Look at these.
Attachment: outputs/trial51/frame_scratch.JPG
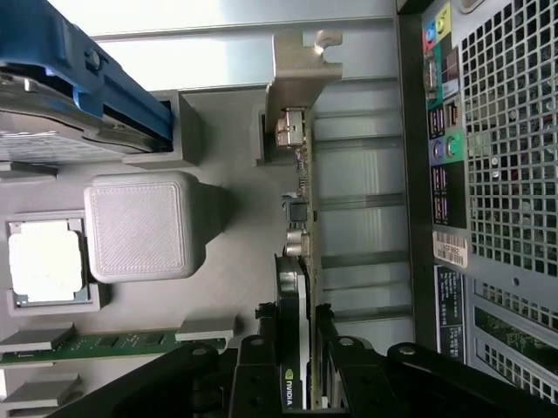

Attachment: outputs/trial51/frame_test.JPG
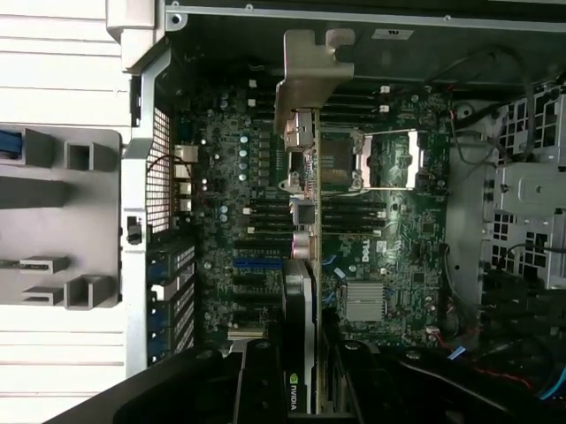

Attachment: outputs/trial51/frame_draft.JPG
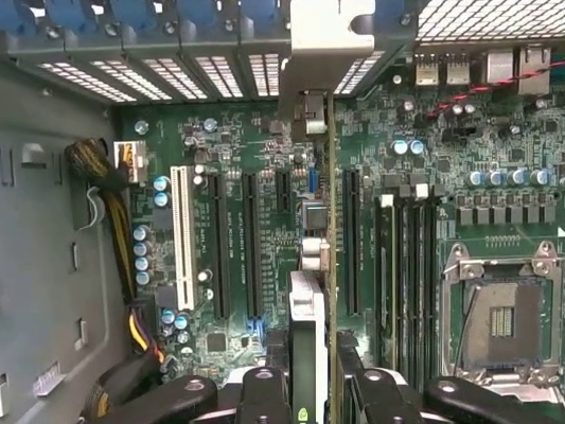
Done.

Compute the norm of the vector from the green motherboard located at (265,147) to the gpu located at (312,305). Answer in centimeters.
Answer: 13.9
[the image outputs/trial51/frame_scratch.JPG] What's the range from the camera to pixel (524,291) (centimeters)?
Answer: 14.5
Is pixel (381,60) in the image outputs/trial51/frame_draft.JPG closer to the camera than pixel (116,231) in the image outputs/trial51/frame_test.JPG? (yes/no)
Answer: yes
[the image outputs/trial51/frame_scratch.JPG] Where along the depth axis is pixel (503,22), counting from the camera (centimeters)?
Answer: 14.5
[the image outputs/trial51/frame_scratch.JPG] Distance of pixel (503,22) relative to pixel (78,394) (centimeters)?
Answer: 32.1
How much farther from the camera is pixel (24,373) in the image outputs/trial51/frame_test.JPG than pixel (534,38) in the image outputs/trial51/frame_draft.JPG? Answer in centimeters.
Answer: 20.6
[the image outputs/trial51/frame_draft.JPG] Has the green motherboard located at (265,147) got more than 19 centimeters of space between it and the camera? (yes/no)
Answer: yes
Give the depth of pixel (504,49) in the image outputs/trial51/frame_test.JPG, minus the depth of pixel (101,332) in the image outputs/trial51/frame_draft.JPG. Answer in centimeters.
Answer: 5.4
